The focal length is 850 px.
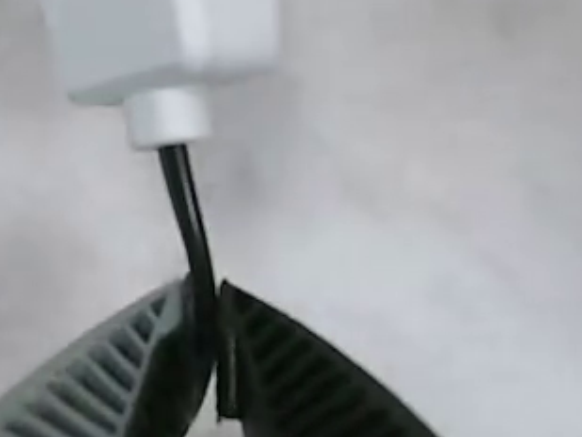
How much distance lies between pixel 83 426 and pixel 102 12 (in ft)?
0.18

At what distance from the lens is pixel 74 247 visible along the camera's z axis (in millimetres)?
187

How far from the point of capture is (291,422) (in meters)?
0.10

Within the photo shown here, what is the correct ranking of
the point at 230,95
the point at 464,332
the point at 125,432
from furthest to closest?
the point at 464,332 → the point at 230,95 → the point at 125,432

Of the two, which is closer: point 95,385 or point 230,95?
point 95,385

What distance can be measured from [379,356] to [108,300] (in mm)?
64

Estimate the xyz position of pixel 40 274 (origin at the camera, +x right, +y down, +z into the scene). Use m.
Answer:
(-0.056, 0.012, 0.190)

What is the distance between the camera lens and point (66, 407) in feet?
0.33

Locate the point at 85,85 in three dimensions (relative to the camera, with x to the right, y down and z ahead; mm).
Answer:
(-29, -19, 119)

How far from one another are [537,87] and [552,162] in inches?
0.67

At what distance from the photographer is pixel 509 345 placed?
0.20 metres

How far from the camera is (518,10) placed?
0.534 ft

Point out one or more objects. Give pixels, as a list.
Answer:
- thin black cord (183, 200)

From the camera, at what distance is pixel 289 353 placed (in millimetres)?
115

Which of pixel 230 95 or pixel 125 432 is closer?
pixel 125 432

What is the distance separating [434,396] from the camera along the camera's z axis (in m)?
0.21

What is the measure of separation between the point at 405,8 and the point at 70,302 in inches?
3.88

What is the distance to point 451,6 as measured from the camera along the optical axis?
16.2 centimetres
